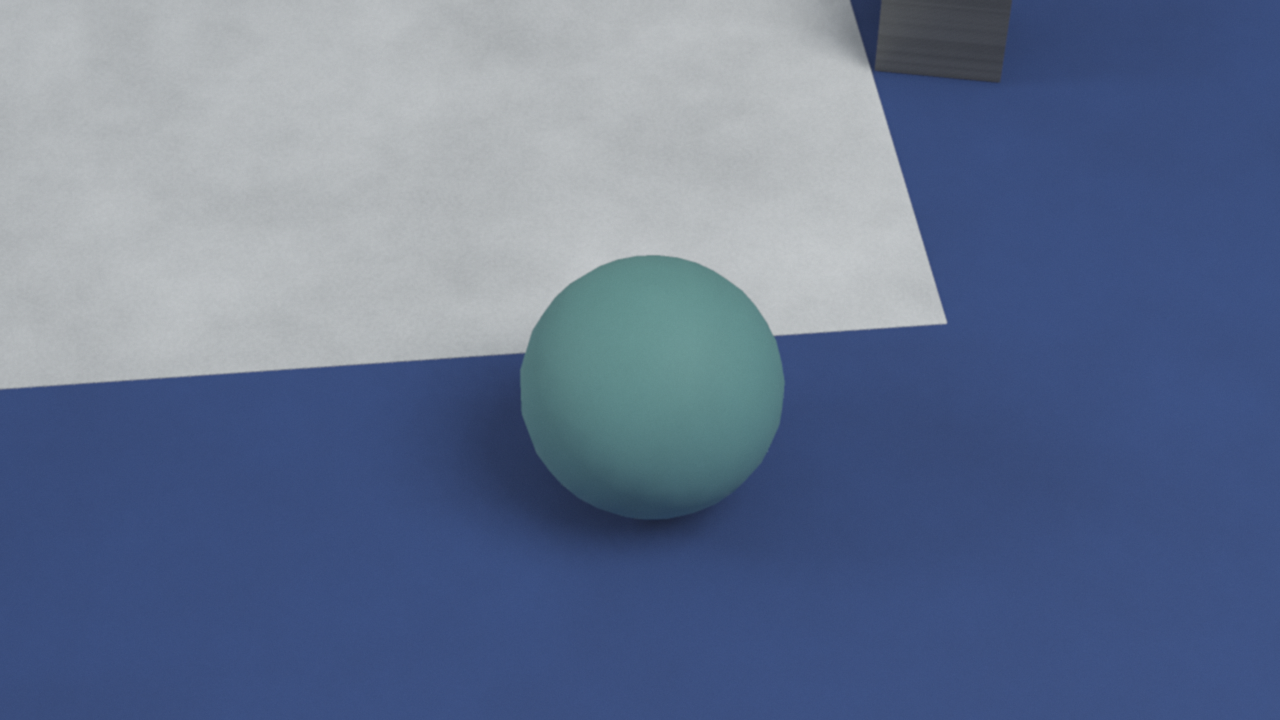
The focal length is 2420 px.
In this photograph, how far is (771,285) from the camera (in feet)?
1.926

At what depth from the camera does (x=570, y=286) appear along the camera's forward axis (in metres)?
0.514

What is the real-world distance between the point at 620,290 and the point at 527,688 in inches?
3.32

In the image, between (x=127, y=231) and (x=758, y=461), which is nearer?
(x=758, y=461)

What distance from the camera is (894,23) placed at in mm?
637

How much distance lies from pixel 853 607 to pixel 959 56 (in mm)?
188

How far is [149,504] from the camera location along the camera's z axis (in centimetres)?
53.3

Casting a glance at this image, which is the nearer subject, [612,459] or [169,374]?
[612,459]

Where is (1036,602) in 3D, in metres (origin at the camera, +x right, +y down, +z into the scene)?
(0.085, 0.052, 0.516)

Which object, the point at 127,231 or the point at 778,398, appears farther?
the point at 127,231

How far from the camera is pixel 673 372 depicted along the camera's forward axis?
0.493 meters

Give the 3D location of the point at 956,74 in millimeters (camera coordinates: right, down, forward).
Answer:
(85, -76, 646)

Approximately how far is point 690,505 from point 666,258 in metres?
0.053

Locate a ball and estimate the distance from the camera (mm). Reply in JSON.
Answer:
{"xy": [652, 387], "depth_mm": 492}

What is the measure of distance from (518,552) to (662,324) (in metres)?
0.065

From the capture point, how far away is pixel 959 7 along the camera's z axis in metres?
0.631

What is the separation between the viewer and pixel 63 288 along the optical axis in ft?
1.912

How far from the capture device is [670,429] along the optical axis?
1.620 ft
